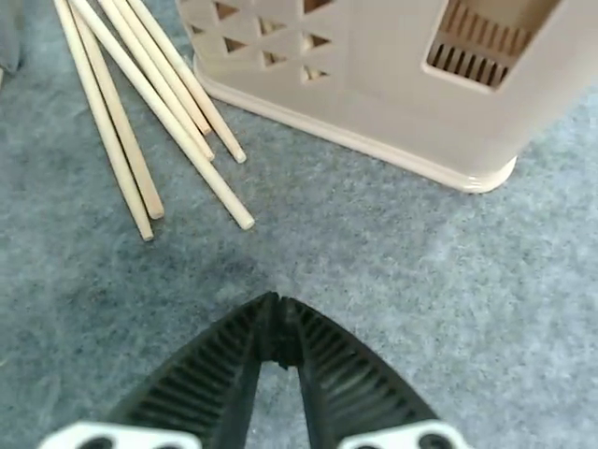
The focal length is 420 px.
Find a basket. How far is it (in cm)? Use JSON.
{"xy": [374, 84], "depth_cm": 13.9}
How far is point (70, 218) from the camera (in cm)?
16.3
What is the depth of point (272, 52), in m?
0.15
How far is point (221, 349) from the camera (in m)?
0.10
